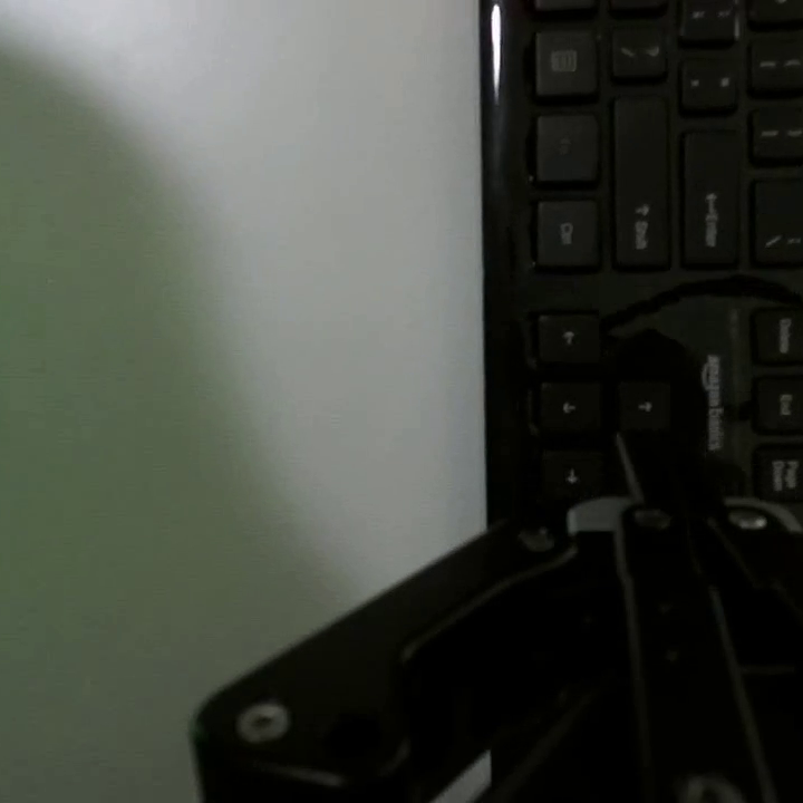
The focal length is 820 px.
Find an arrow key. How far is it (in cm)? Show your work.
Location: (570, 406)
Opposite edges: (538, 408), (600, 408)
Size in pixels = 600 - 538 = 62 px
True size ≈ 1.7 cm
Depth = focal length * true size / size in pixels = 820 * 1.7 / 62 = 22.5 cm
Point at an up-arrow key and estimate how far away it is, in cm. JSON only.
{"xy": [647, 404], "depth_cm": 22.5}
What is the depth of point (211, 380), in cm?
23.2
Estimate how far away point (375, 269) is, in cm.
23.4
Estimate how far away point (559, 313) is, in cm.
22.5
